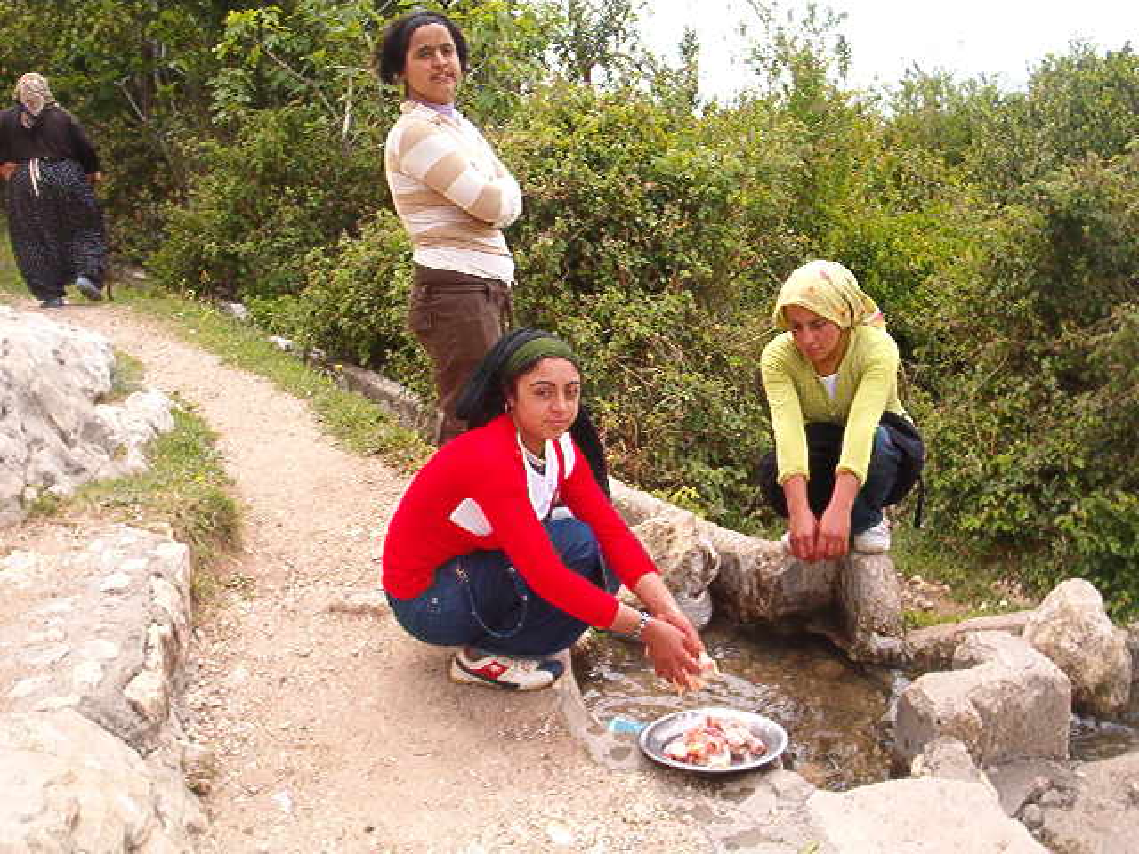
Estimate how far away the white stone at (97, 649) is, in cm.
334.9
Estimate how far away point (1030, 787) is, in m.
3.773
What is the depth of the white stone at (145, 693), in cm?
326.0
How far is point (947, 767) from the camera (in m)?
3.492
